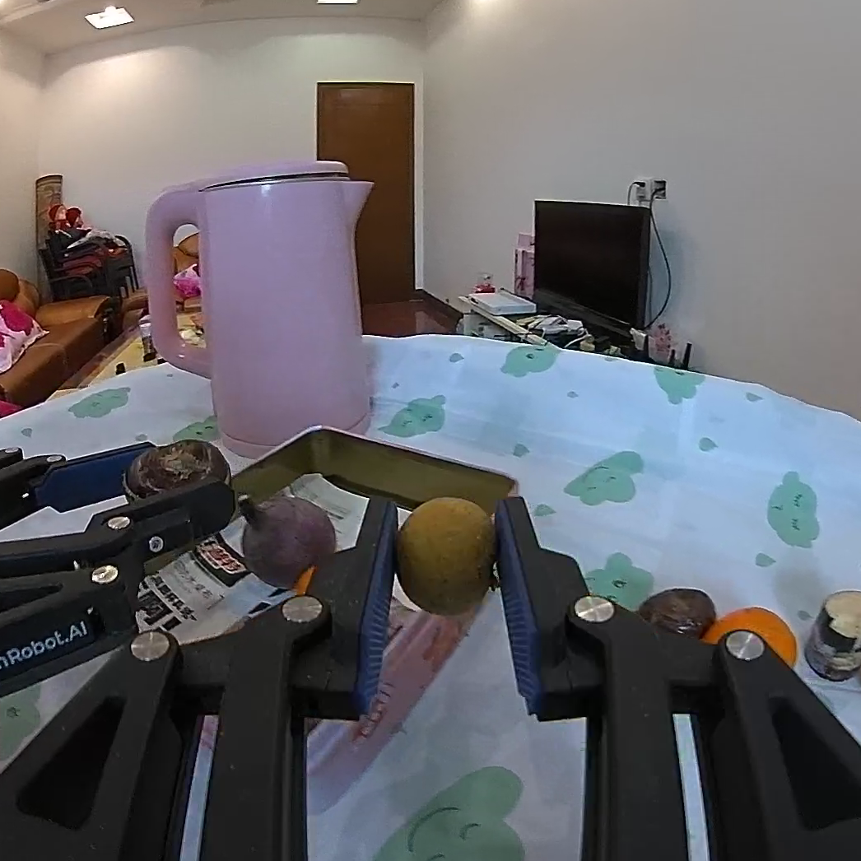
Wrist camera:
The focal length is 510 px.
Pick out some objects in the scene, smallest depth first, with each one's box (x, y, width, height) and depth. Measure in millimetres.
- orange fruit: [702, 607, 96, 60]; 164 mm
- purple fig: [240, 496, 97, 93]; 230 mm
- rectangular metal tray: [231, 427, 286, 88]; 331 mm
- pink electric kettle: [144, 161, 228, 296]; 372 mm
- black television: [533, 200, 119, 134]; 1913 mm
- pink floral pillow: [173, 264, 29, 37]; 2982 mm

